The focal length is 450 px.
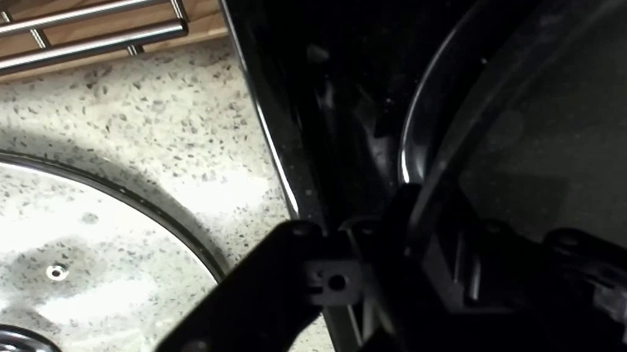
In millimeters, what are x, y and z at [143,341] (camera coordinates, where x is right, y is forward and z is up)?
(-120, 333, -117)

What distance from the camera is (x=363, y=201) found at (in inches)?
7.87

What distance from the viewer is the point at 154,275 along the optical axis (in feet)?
0.974

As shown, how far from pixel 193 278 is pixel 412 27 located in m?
0.213

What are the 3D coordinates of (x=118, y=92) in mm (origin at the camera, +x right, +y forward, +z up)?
(-95, 229, 41)

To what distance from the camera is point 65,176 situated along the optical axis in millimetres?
244

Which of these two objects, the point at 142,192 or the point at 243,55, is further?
the point at 142,192

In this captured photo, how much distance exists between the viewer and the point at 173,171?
0.831 ft

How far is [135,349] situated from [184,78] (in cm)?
21.7

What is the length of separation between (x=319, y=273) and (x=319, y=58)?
0.297ft

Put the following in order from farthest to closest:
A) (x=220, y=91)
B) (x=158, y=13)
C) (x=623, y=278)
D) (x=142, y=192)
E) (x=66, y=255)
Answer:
(x=158, y=13), (x=66, y=255), (x=142, y=192), (x=220, y=91), (x=623, y=278)

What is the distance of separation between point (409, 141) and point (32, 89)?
18.6 cm

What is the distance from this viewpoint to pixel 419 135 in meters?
0.179

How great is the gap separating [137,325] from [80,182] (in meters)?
0.127

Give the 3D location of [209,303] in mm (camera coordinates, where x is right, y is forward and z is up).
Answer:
(-22, 99, -27)

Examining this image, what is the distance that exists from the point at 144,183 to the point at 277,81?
0.127 m

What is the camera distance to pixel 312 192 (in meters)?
0.191

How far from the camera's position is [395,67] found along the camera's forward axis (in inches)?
6.82

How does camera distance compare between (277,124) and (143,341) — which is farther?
(143,341)

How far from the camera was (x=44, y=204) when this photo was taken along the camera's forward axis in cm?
26.5

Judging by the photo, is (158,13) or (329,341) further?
(158,13)

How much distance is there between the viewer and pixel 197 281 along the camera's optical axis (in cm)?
30.0

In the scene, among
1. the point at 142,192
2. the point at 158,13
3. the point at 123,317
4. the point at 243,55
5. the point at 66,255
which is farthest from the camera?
the point at 158,13
